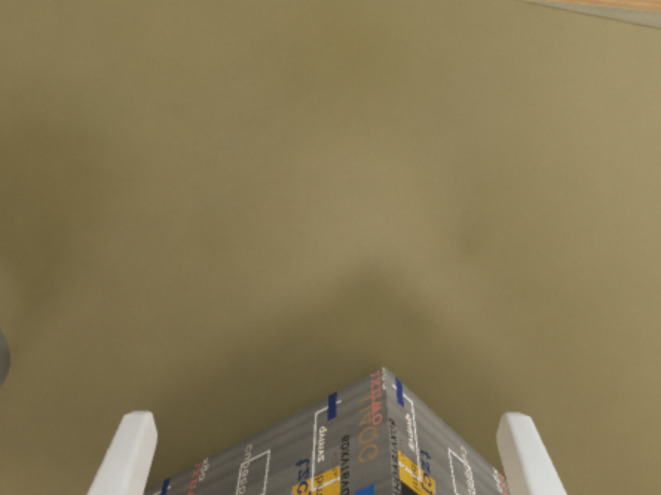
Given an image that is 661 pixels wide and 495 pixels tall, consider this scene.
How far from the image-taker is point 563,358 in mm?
171

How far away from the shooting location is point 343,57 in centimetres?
12.1

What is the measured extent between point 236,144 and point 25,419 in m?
0.128

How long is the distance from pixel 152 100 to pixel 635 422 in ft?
0.554

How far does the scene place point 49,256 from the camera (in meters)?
0.153

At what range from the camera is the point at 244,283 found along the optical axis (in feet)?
0.516

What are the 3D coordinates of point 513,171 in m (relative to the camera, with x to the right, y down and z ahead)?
(0.041, -0.017, 0.135)

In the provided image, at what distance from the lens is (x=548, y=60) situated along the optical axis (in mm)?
120

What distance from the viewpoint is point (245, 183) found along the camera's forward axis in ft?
0.456

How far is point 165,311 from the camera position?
0.164 meters

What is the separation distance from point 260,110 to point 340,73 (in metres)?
0.019

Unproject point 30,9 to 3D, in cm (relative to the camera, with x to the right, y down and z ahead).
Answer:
(-6.0, -4.7, 11.6)

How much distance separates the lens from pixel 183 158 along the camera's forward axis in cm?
13.5

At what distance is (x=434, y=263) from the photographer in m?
0.152

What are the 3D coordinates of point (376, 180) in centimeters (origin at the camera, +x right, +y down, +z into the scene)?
(1.1, -1.6, 13.8)

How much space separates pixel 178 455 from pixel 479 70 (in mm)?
158
